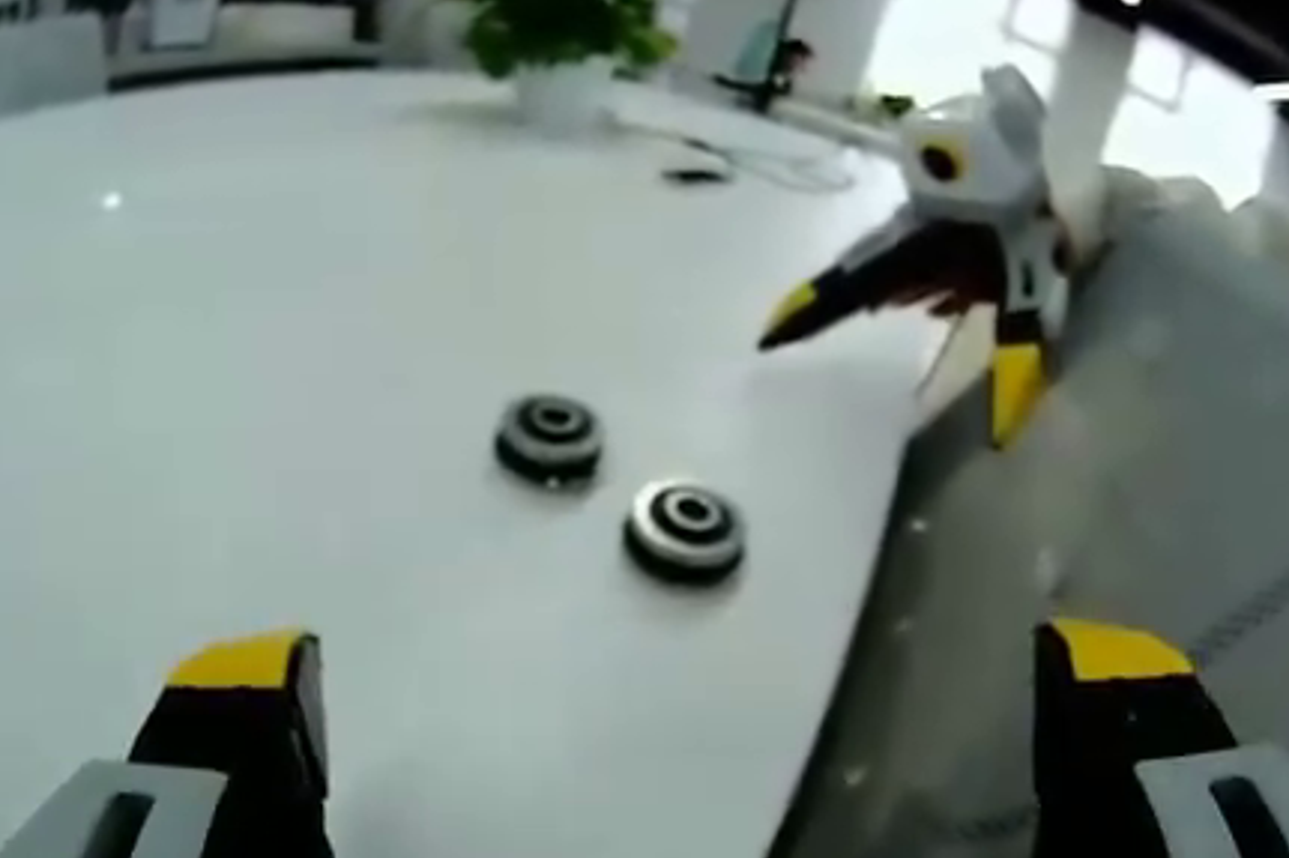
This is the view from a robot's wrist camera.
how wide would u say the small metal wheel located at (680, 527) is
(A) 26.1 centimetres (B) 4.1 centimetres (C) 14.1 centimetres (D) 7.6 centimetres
B
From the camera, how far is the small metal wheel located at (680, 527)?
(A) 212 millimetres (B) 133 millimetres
A
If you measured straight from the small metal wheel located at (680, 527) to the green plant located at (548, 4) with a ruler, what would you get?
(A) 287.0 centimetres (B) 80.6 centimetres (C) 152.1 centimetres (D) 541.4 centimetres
B
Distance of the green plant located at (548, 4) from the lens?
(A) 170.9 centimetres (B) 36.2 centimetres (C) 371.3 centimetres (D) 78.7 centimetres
D
